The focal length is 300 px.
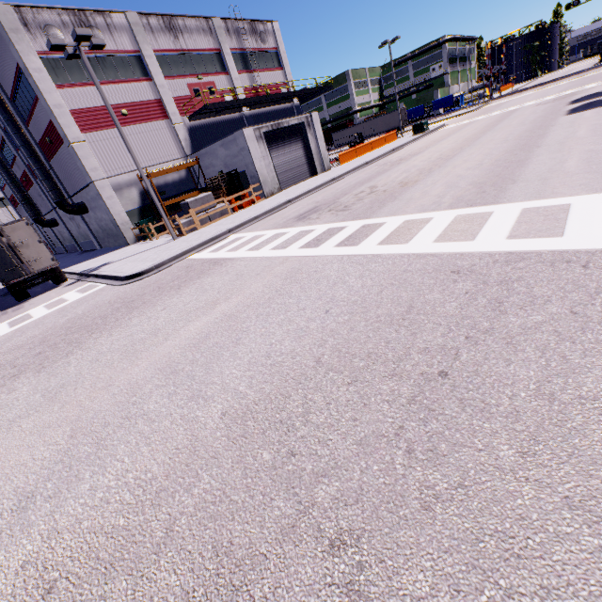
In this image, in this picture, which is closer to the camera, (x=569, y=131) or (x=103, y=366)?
(x=103, y=366)

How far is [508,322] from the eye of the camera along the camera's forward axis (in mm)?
3854

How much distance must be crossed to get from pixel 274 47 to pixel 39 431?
40.2 meters

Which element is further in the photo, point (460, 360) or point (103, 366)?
point (103, 366)

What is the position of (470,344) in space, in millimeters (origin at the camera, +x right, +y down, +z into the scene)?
(2092, 539, 3709)

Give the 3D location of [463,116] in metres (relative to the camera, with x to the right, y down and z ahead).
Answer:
(22.76, -25.92, 42.22)

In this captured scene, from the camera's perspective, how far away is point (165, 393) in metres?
4.79

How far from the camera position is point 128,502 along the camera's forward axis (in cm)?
321

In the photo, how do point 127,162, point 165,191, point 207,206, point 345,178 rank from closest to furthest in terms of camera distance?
1. point 207,206
2. point 345,178
3. point 127,162
4. point 165,191

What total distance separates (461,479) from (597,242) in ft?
15.8

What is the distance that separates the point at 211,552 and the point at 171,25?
34.6m

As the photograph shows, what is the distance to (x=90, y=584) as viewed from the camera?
260 centimetres

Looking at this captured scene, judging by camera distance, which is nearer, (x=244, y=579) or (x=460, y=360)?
(x=244, y=579)

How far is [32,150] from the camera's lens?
902 inches

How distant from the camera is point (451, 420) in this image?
2908 millimetres

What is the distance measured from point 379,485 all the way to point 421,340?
2.05 m

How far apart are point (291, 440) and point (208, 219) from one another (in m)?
18.9

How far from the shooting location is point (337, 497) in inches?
103

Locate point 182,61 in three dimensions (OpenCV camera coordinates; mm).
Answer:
(-10130, -20380, 25625)

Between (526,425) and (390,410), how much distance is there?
1175 millimetres

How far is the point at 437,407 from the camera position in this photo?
121 inches

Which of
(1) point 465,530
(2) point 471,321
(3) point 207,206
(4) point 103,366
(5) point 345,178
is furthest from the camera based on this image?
(5) point 345,178

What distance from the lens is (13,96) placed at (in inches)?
905
